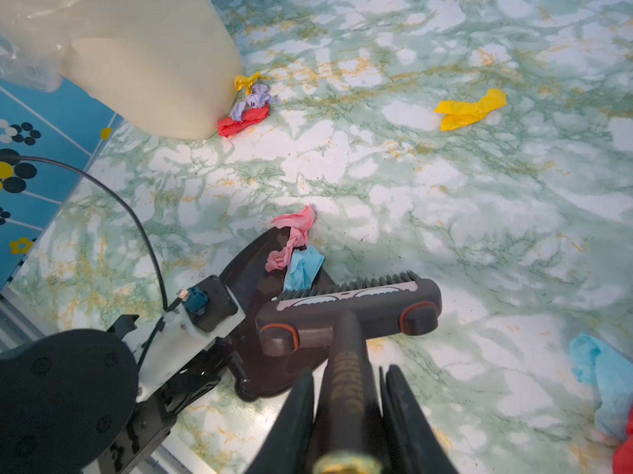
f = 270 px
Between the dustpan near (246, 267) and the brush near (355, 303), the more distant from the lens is the dustpan.
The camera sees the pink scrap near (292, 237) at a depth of 33 cm.
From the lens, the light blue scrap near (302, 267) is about 31 cm away.
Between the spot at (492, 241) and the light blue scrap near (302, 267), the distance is 21 cm.
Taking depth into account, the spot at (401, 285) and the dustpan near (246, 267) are 21 cm apart.
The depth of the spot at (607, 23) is 29 cm.
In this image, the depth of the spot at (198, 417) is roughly 33 cm.
